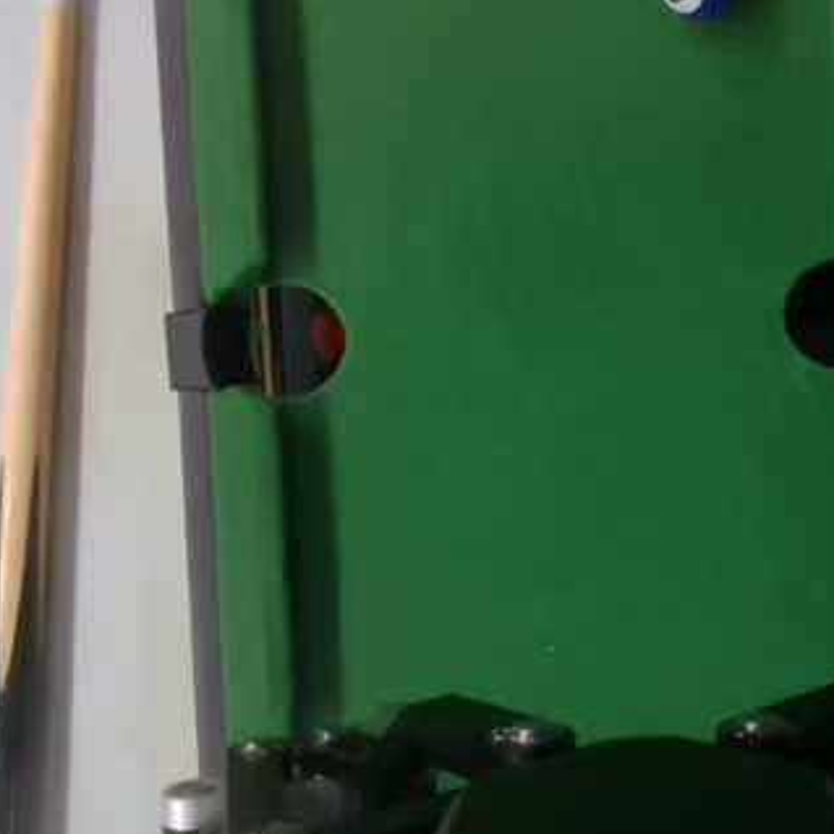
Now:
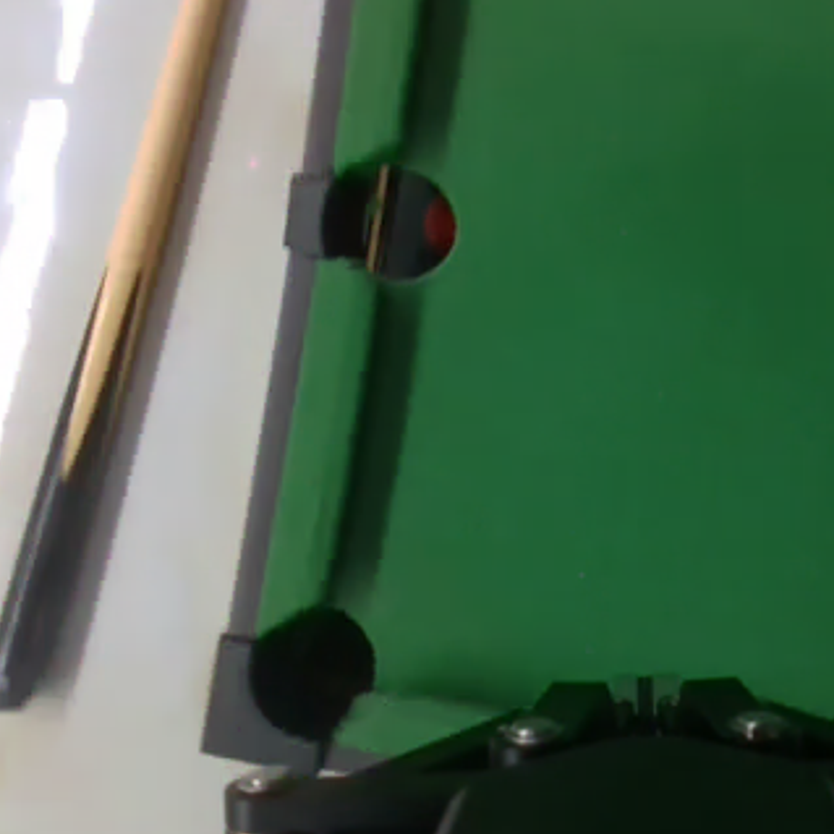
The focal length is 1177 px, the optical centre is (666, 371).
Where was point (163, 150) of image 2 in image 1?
[36, 329]
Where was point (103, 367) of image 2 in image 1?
[19, 563]
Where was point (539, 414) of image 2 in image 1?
[470, 495]
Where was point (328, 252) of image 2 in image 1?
[217, 383]
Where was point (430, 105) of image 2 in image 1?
[291, 217]
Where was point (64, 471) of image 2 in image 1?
[1, 684]
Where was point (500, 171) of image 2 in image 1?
[376, 264]
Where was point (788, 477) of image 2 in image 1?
[731, 496]
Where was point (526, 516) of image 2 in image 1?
[480, 601]
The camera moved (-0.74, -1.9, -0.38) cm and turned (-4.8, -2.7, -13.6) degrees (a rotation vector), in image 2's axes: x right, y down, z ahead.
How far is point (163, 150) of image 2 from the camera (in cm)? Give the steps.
Match in image 1: (36, 329)
Lens distortion: small
Corrected for the turn = (36, 329) rotated by (4.8, 2.7, 13.6) degrees = (137, 93)
Shift in y = 93 - 150 = -57 px
Pixels from centre = 93 - 371 = -278 px
Depth = (focal length * move down - pixels from centre * move ahead) / shift = (1177 * (-1.9) - (-278) * (-0.38)) / (-57) = (-2236.3 - 105.64) / (-57) = -2341.94 / (-57) = 41.1 cm
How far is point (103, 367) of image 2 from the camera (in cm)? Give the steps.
Match in image 1: (19, 563)
Lens distortion: small
Corrected for the turn = (19, 563) rotated by (4.8, 2.7, 13.6) degrees = (77, 314)
Shift in y = 314 - 367 = -53 px
Pixels from centre = 314 - 371 = -57 px
Depth = (focal length * move down - pixels from centre * move ahead) / shift = (1177 * (-1.9) - (-57) * (-0.38)) / (-53) = (-2236.3 - 21.66) / (-53) = -2257.96 / (-53) = 42.6 cm
